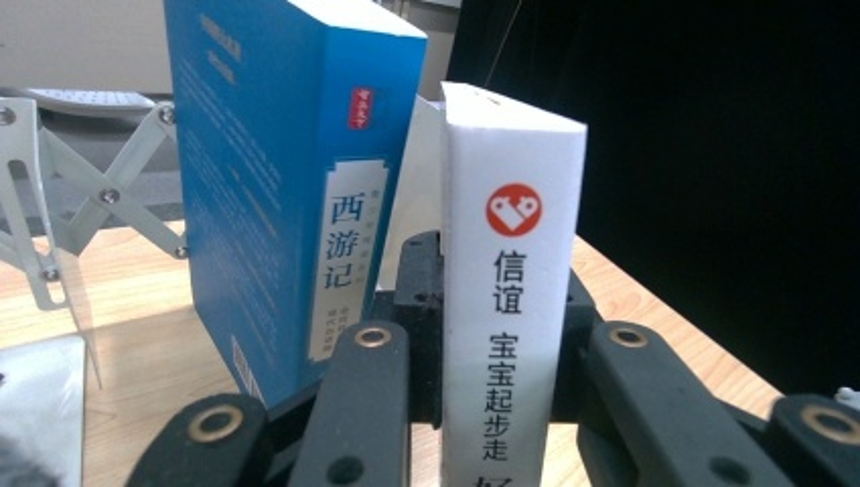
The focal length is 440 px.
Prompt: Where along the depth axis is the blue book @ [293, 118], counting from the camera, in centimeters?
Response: Depth: 12.3cm.

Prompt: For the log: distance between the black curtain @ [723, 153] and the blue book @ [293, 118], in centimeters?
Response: Somewhere around 117.2cm.

